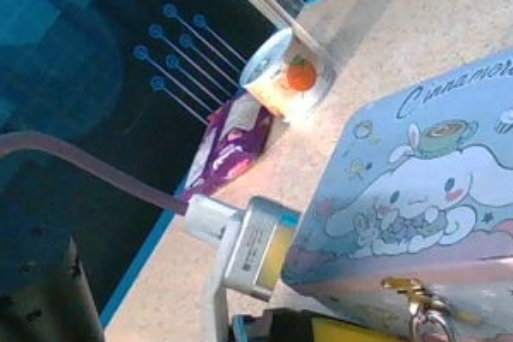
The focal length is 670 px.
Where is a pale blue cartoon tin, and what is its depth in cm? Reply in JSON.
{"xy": [482, 172], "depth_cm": 29.3}
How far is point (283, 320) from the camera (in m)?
0.335
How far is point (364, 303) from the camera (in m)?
0.336
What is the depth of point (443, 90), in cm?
35.5
